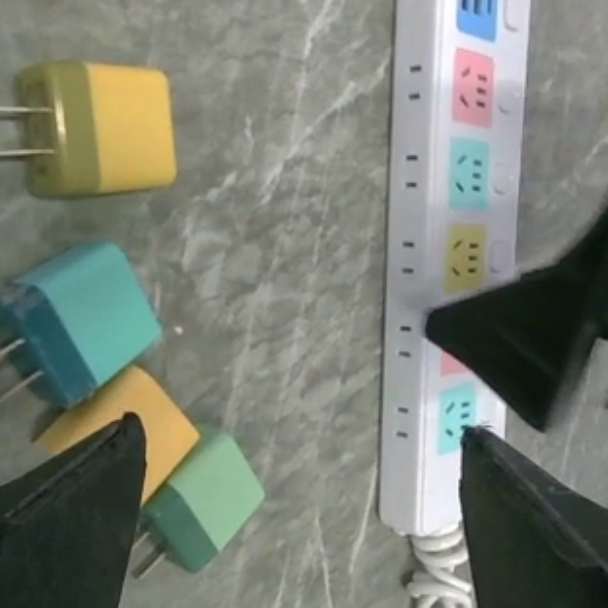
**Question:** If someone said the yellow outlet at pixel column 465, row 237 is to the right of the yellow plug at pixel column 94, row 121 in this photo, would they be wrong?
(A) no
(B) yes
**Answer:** (A) no

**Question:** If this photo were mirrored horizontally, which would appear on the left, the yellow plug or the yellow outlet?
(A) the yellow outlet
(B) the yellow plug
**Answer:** (A) the yellow outlet

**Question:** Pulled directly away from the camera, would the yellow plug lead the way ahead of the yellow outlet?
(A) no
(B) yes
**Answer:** (A) no

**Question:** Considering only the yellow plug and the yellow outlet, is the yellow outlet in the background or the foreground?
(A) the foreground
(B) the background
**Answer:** (B) the background

